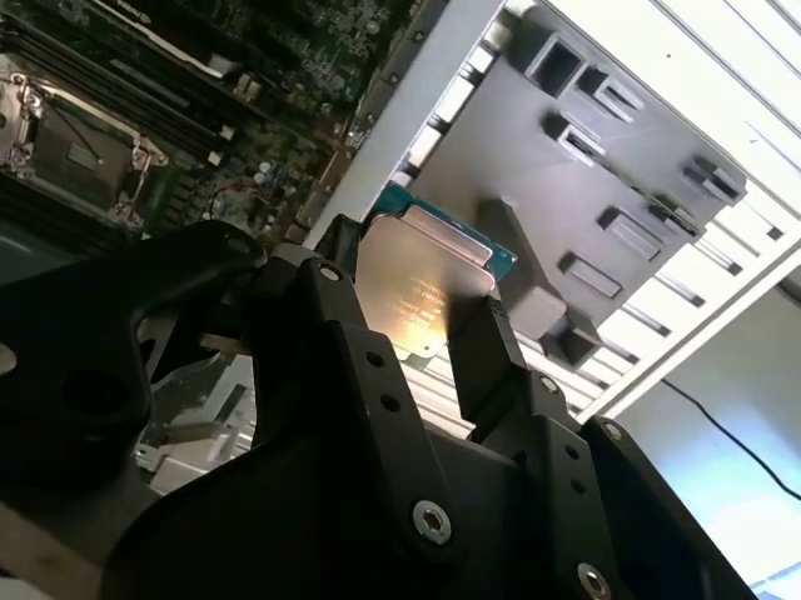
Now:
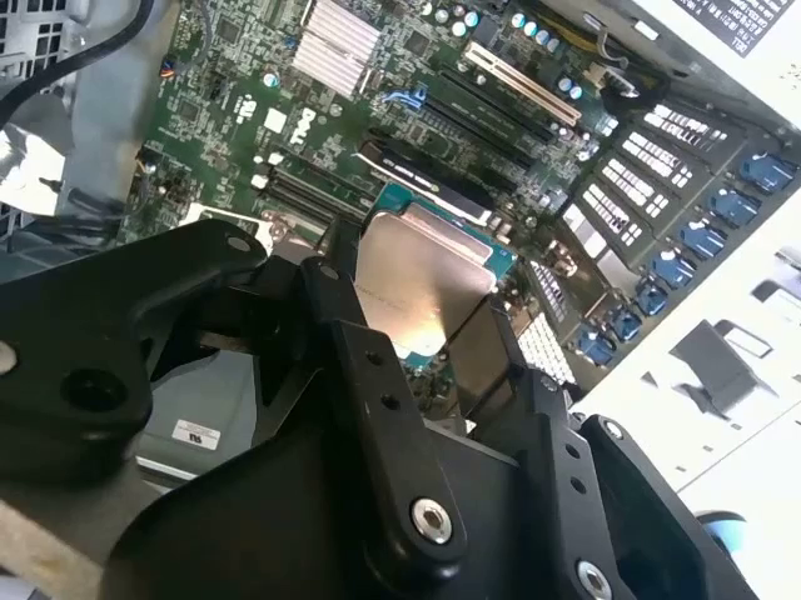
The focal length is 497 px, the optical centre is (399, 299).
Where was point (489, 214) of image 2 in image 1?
[225, 62]
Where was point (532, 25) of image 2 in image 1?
out of view
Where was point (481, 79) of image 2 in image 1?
out of view
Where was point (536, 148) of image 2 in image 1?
[318, 12]
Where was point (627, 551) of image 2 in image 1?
on the gripper
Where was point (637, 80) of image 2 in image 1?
out of view
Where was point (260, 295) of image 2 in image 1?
on the gripper
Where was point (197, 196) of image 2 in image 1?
out of view
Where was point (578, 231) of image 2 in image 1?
[358, 108]
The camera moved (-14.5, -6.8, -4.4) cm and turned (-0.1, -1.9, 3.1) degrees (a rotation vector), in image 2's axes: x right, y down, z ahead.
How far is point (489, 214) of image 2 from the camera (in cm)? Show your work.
Same point in image 1: (225, 62)
Lens distortion: small
Without the rotation = (225, 62) rotated by (0.1, 1.9, -3.1) degrees = (231, 73)
Parallax in x = 231 - 489 = -258 px
Pixels from centre = 231 - 399 = -168 px
Depth = (focal length * move right - pixels from centre * move ahead) / parallax = (497 * (-14.5) - (-168) * (-4.4)) / (-258) = (-7206.5 - 739.2) / (-258) = -7945.7 / (-258) = 30.8 cm
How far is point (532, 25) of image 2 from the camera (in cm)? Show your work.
Same point in image 1: out of view, so can't triangulate
Estimated depth: about 29.7 cm
